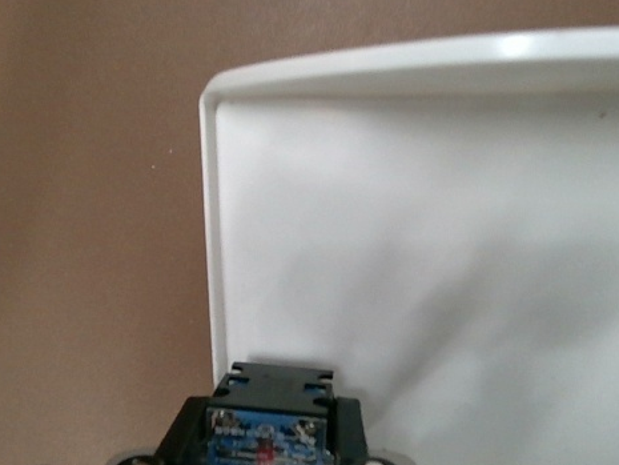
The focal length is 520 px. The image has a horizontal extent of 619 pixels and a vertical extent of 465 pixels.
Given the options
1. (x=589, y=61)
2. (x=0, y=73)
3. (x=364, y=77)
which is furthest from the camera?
(x=0, y=73)

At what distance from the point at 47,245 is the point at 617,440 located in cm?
26.4

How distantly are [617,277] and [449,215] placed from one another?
5.5 centimetres

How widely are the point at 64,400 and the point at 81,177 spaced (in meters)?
0.12

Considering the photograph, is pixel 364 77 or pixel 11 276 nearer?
pixel 364 77

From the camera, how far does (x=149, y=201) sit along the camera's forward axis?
25.2 centimetres

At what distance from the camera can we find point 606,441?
169mm

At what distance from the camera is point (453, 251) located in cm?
16.4

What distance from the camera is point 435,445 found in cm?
17.5

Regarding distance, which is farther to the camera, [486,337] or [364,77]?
[486,337]

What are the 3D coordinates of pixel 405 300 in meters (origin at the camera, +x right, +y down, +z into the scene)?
(0.031, 0.022, 0.168)

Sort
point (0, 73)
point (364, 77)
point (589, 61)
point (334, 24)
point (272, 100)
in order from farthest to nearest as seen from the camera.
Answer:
point (0, 73)
point (334, 24)
point (272, 100)
point (364, 77)
point (589, 61)

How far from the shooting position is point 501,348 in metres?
0.17

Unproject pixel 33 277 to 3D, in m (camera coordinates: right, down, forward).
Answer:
(-0.145, 0.024, 0.269)

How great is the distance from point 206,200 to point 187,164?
0.294 feet

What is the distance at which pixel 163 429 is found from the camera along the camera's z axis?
0.27 metres

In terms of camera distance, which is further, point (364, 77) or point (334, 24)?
point (334, 24)

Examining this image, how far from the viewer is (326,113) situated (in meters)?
0.16

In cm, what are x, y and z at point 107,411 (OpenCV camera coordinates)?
(-11.0, 9.7, 27.7)

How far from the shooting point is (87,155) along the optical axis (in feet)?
0.83

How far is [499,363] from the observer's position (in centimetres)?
16.9

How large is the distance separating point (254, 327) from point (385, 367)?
0.05 meters

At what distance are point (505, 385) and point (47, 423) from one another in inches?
9.75
